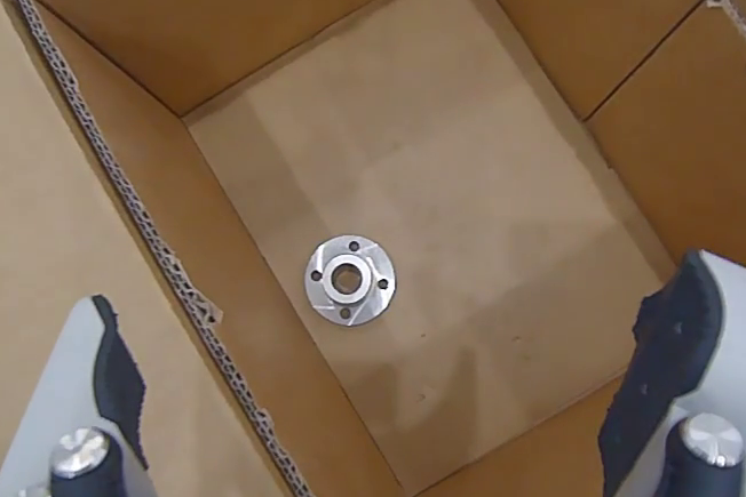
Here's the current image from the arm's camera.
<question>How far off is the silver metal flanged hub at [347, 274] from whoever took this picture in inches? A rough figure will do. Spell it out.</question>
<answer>Fourteen inches.</answer>
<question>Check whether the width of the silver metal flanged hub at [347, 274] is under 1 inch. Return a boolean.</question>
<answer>False</answer>
